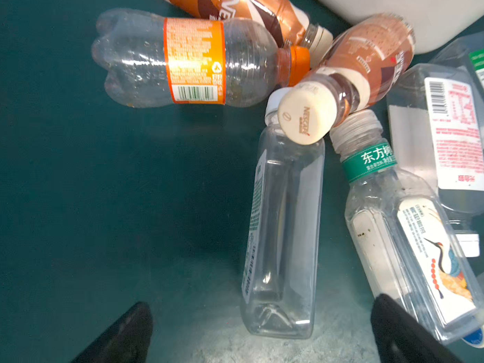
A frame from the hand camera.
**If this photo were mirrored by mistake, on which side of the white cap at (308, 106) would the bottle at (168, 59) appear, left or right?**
Right

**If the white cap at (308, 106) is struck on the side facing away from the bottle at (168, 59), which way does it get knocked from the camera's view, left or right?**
Left

